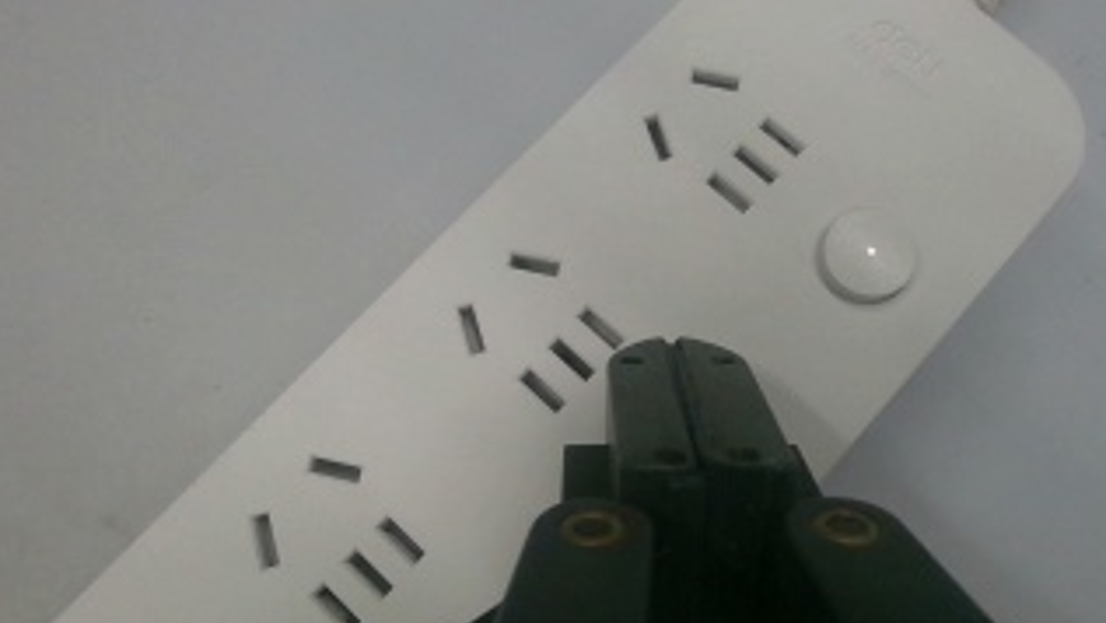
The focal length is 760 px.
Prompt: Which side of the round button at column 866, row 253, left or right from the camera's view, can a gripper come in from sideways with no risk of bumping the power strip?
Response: right

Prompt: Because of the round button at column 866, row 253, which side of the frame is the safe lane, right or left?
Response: left

